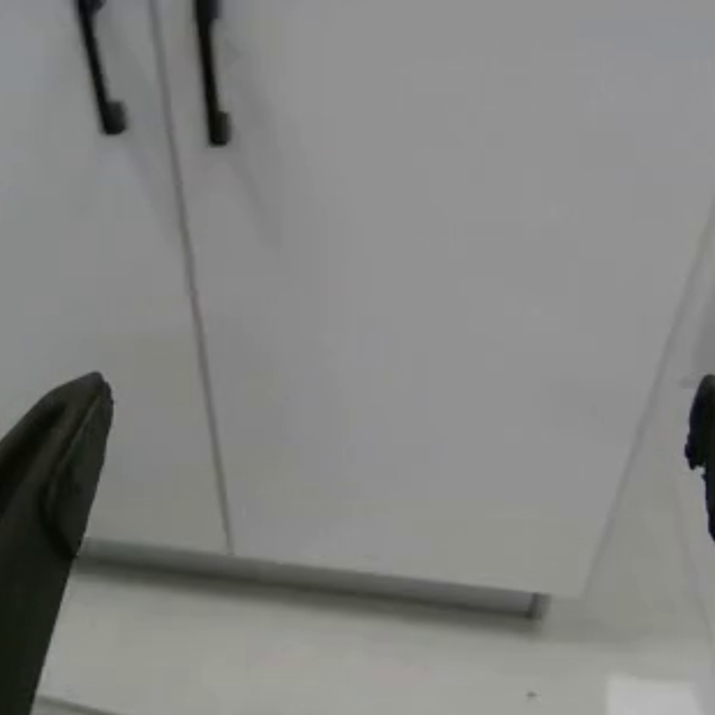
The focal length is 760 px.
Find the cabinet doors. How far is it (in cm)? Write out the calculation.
Location: (382, 255)
Edges: (202, 297), (681, 297)
Apparent size = 681 - 202 = 479 px
Actual size ≈ 37.0 cm
Distance from the camera = focal length * actual size / apparent size = 760 * 37.0 / 479 = 58.7 cm
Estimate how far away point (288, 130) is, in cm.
52.0
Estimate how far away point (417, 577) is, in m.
0.812
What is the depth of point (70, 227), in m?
0.602
